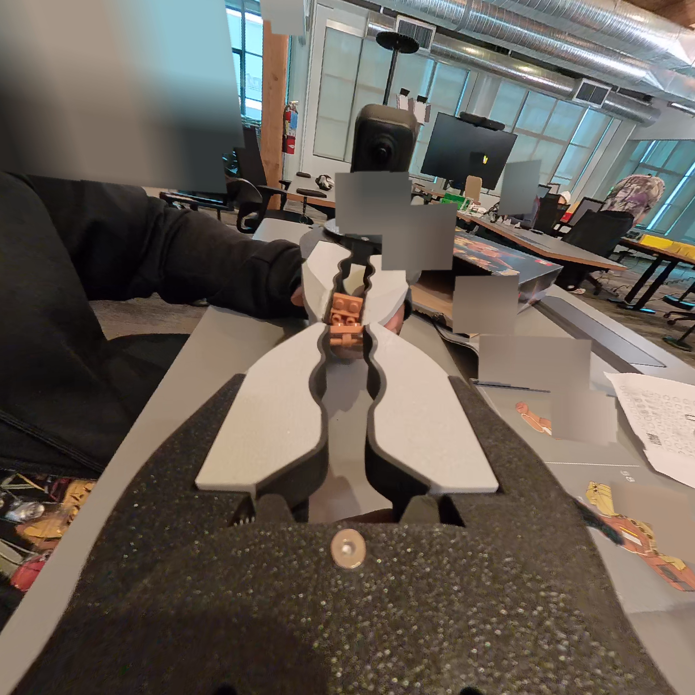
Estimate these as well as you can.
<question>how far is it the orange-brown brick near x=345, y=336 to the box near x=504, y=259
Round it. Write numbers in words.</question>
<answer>Fifty centimetres</answer>
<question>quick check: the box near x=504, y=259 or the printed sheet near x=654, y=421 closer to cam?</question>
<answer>The printed sheet</answer>
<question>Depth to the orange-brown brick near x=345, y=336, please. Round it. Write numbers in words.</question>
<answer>Fourteen centimetres</answer>
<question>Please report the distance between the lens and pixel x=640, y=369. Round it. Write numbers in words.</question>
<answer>Forty-four centimetres</answer>
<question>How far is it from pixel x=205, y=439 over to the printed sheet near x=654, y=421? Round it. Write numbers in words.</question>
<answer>Forty-three centimetres</answer>
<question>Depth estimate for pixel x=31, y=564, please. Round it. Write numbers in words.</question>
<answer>Fifteen centimetres</answer>
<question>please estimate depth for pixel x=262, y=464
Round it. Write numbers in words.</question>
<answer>Seven centimetres</answer>
